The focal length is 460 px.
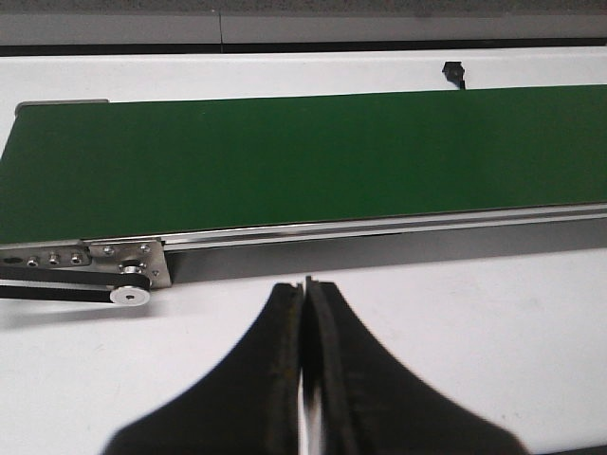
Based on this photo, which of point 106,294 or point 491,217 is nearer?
point 106,294

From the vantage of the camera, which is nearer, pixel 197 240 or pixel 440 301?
pixel 197 240

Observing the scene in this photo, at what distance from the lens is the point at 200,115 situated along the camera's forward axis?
41.8 centimetres

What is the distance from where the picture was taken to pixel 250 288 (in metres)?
0.392

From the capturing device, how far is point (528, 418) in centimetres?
33.9

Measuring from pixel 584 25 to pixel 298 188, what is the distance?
1.726 ft

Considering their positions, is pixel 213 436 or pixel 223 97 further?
pixel 223 97

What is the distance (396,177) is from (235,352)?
0.317 meters

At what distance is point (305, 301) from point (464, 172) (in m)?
0.310

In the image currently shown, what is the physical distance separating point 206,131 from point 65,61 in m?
0.280

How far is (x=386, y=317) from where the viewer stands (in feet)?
1.257

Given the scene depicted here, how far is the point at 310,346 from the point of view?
108 millimetres

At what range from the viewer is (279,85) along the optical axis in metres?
0.566

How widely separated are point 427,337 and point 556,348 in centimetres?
10.3

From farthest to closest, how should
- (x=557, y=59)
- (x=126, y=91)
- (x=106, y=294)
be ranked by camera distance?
(x=557, y=59) → (x=126, y=91) → (x=106, y=294)

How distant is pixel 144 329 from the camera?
1.192 feet

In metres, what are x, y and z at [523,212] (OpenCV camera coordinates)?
(0.174, 0.005, 0.371)

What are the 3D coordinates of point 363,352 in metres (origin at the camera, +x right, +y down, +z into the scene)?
(0.011, 0.026, 0.083)

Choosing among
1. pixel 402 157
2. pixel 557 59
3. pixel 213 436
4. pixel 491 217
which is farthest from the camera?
pixel 557 59

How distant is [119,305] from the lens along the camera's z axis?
374 mm

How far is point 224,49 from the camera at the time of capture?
0.602 metres

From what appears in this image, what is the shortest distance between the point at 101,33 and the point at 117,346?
0.395 m

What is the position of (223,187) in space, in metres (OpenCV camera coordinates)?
(-0.064, -0.015, 0.367)
